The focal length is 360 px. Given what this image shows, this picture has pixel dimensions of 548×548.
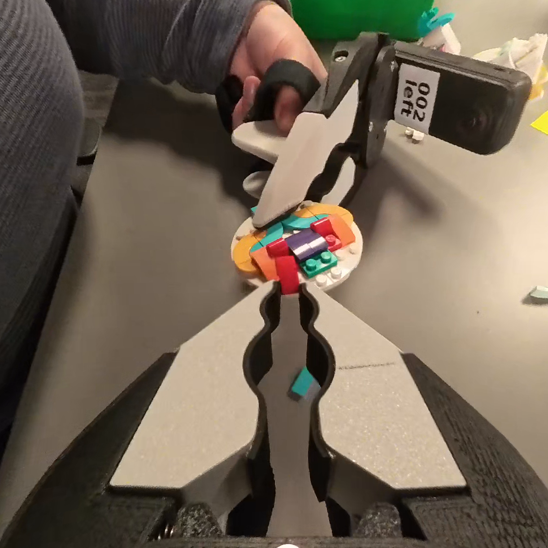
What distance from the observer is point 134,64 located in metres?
0.32

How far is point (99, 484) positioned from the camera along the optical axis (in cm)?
6.2

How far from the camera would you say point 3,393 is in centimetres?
24.5

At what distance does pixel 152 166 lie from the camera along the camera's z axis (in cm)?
31.0

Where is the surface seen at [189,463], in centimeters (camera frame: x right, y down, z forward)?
(-1.6, 3.7, 6.5)

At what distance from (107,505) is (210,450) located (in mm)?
19

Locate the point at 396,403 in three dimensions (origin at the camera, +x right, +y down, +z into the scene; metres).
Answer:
(0.028, 0.030, 0.077)

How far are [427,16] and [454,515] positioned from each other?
0.35 metres

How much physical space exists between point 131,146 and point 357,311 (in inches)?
9.35

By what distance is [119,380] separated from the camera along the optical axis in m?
0.21

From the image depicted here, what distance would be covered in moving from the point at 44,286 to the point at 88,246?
4.0cm

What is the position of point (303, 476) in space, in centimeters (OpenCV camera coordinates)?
(1.5, 10.4, 17.0)

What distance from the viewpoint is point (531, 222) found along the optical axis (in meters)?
0.25

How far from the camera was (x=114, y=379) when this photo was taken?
8.22 inches

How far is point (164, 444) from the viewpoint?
0.07 meters

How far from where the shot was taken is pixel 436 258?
240 millimetres
